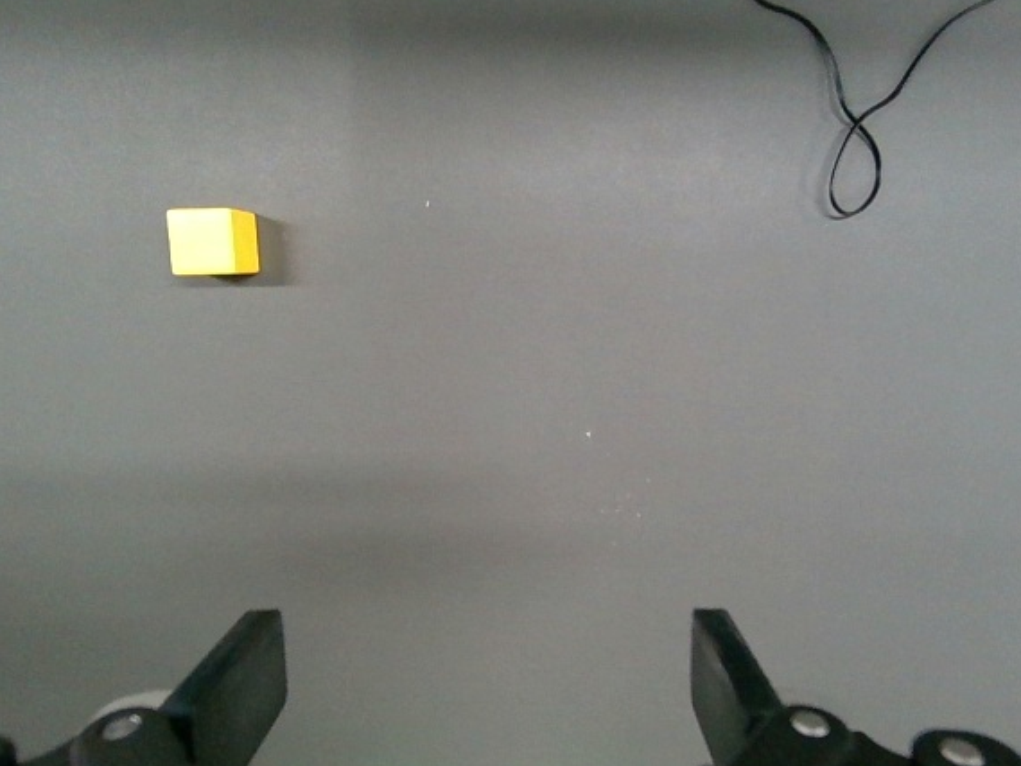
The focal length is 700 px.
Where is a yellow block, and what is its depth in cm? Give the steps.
Location: (210, 241)
Opposite edges: (213, 208), (213, 275)
Apparent size = 275 - 208 = 67 px
Physical size ≈ 5.0 cm
Distance = focal length * physical size / apparent size = 700 * 5.0 / 67 = 52.2 cm
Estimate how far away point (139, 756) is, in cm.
9.8
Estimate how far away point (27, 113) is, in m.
0.55
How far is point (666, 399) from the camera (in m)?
0.58
